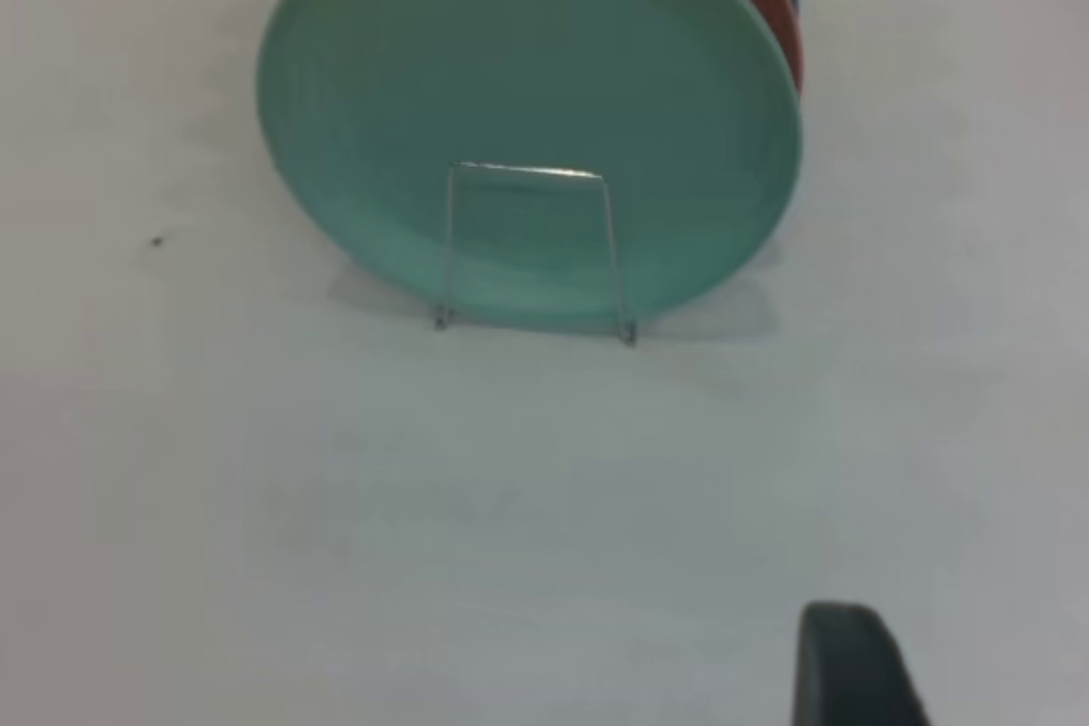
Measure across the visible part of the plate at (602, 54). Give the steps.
Actual span ~ 20.0 cm
Opposite edges: (264, 129), (799, 129)
Span in the image = 799 - 264 = 535 px
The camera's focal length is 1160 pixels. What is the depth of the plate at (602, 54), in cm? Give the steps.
Depth = focal length * actual span / span in the image = 1160 * 20.0 / 535 = 43.4 cm
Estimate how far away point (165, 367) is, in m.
0.509
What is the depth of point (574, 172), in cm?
45.5
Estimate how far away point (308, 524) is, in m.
0.469
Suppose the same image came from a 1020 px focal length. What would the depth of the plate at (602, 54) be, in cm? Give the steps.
Depth = focal length * actual span / span in the image = 1020 * 20.0 / 535 = 38.1 cm
